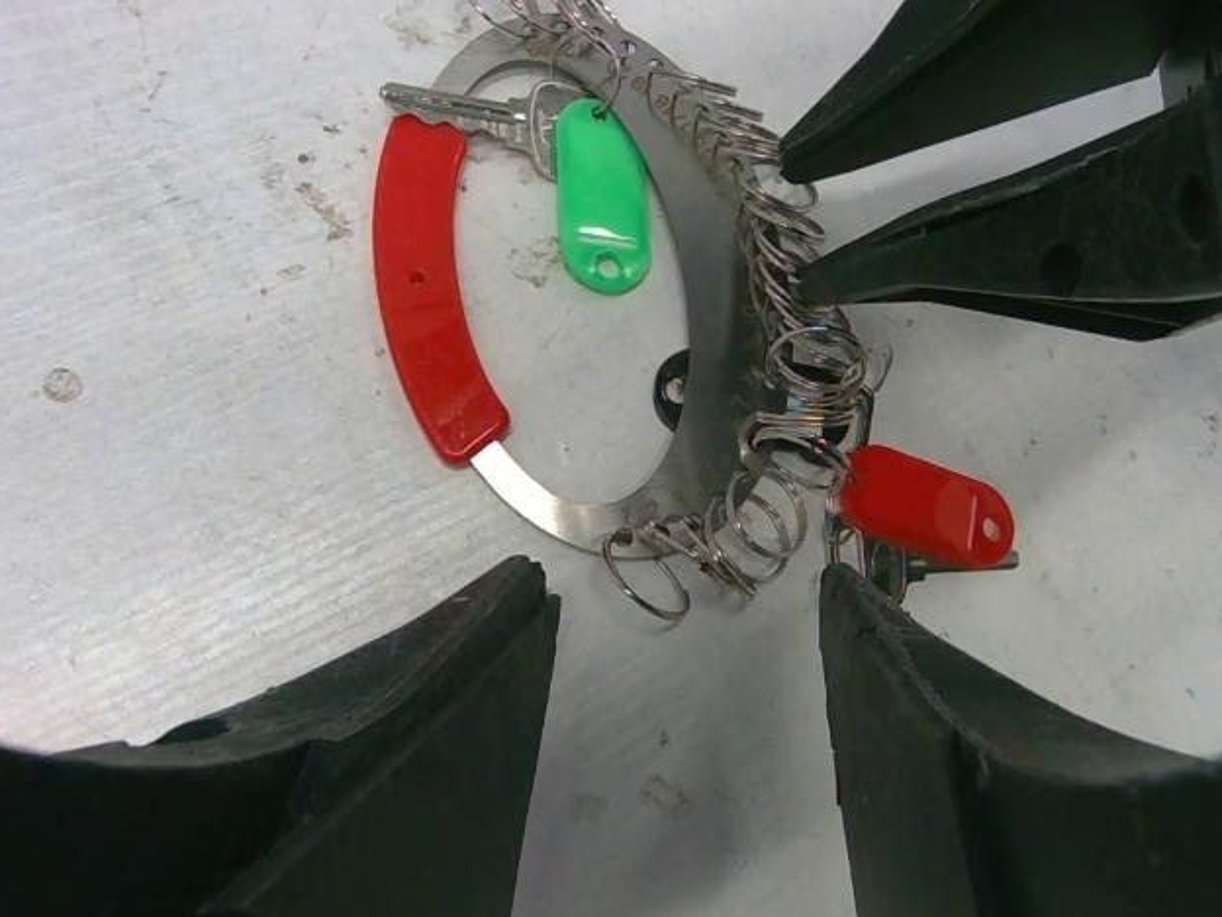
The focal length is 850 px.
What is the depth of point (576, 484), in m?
0.187
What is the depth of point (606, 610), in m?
0.183
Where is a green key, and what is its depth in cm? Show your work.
Position in the image: (596, 155)
Endpoints: (559, 200), (647, 194)
Size in the image = √((647 − 559)² + (200 − 194)²) = 88 px
Actual size ≈ 2.1 cm
Distance from the camera = focal length × actual size ÷ size in the image = 850 × 2.1 ÷ 88 = 20.3 cm
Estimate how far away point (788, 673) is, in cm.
19.2
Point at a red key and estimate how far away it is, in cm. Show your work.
Position in the image: (913, 506)
Endpoints: (848, 481), (1013, 539)
Size in the image = √((1013 − 848)² + (539 − 481)²) = 175 px
Actual size ≈ 4.2 cm
Distance from the camera = focal length × actual size ÷ size in the image = 850 × 4.2 ÷ 175 = 20.4 cm
